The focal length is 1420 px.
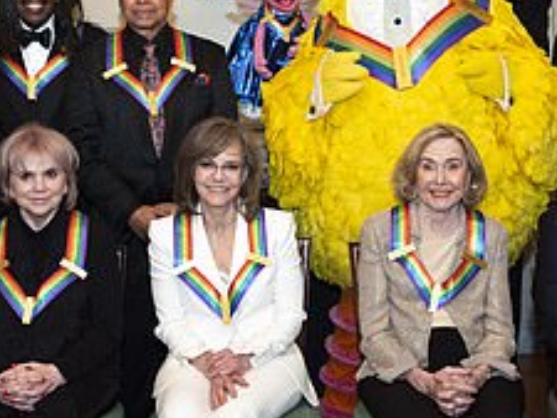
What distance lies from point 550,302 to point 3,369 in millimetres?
1336

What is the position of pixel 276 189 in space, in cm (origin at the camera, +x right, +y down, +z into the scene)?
(-1, -6, 396)

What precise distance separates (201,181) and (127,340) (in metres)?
0.66

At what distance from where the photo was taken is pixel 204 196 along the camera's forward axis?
3.50 meters

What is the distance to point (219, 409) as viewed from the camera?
10.8 feet

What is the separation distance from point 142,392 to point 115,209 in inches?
20.4

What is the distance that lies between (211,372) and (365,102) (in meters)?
0.83

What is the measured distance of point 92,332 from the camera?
3490mm

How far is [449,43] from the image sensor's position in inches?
147

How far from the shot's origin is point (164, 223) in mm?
3555

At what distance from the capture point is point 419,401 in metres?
3.36

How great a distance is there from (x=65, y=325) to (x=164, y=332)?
0.24 meters

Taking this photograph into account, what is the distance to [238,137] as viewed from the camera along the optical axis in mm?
3498

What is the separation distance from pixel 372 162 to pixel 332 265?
12.9 inches

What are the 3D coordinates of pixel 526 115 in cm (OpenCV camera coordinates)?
(65, -25, 376)

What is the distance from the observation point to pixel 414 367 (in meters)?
3.44

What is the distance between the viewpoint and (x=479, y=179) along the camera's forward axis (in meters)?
3.53

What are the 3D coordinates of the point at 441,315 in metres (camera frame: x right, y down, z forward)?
(0.40, 0.26, 3.50)
